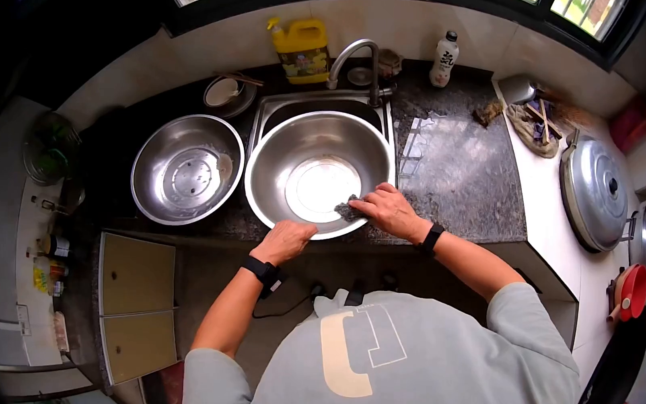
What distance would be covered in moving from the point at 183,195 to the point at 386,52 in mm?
709

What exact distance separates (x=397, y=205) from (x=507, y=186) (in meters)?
0.40

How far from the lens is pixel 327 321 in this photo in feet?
0.86

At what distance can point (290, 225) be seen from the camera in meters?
0.46

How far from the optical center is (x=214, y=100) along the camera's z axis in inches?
25.81

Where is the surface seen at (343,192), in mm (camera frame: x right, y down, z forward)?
(50, -25, 612)

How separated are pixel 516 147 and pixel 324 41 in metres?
0.64

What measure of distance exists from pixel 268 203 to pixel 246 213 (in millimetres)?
110

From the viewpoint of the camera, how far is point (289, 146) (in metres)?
0.57

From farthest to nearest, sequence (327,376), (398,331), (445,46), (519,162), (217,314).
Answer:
(519,162), (445,46), (217,314), (398,331), (327,376)

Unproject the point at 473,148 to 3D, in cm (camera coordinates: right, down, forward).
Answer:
(41.9, -15.3, 59.2)

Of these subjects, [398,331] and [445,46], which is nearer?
[398,331]

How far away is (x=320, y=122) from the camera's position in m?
0.55

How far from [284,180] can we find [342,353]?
477mm

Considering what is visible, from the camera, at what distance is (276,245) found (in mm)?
426

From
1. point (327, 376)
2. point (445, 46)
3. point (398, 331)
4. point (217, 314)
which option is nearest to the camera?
point (327, 376)

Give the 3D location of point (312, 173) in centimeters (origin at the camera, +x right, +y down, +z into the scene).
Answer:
(-2.8, -7.5, 65.1)

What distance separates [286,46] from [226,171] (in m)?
0.38

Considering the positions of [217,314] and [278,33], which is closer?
[217,314]

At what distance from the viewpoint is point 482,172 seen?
57.1cm

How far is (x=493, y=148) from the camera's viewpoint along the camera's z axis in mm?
583

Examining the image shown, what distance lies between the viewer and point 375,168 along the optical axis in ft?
1.85

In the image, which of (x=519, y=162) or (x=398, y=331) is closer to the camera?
(x=398, y=331)
